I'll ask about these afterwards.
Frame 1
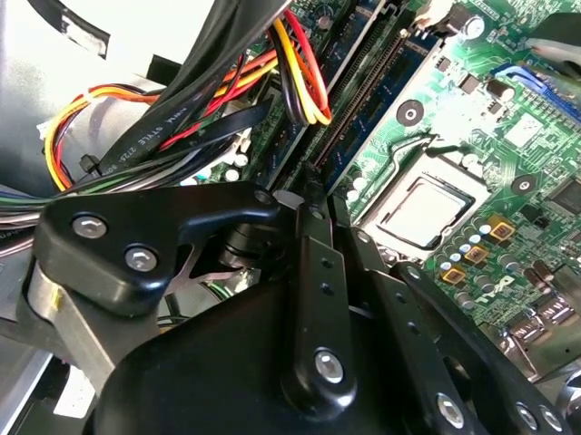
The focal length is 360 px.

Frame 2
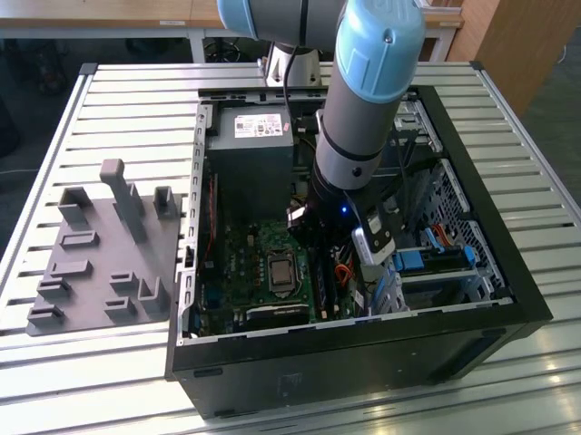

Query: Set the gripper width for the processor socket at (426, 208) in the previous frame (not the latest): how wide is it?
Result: Probably around 5.4 cm.
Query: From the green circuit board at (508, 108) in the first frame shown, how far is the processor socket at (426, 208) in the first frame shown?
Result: Approximately 5.6 cm.
